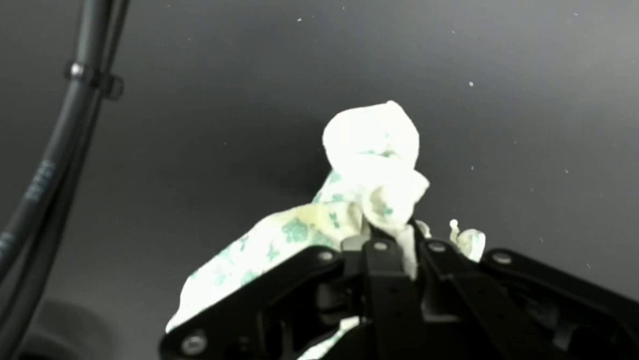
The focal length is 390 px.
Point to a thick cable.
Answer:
[40,178]

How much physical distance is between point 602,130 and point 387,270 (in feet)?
0.874

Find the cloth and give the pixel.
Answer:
[277, 242]

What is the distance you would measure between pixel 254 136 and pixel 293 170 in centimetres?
3.7

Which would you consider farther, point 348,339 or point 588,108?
point 588,108

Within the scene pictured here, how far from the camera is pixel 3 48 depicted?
253 millimetres

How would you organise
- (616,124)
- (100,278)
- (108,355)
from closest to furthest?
(616,124) < (100,278) < (108,355)

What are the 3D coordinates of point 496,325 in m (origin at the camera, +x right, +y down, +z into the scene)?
(0.038, 0.031, 0.085)

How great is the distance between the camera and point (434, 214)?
306 millimetres

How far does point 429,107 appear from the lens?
27.7 cm

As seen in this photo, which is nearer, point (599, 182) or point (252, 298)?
point (252, 298)

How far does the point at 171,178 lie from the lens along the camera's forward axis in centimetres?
28.6

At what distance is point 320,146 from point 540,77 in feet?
0.519

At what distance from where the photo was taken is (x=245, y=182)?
0.290 m

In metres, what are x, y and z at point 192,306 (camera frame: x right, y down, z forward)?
(-0.052, 0.052, 0.160)

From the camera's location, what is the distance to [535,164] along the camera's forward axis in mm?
295

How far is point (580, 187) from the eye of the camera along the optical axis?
11.95 inches

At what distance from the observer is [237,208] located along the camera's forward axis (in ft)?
0.972

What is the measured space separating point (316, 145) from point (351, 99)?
0.132 feet
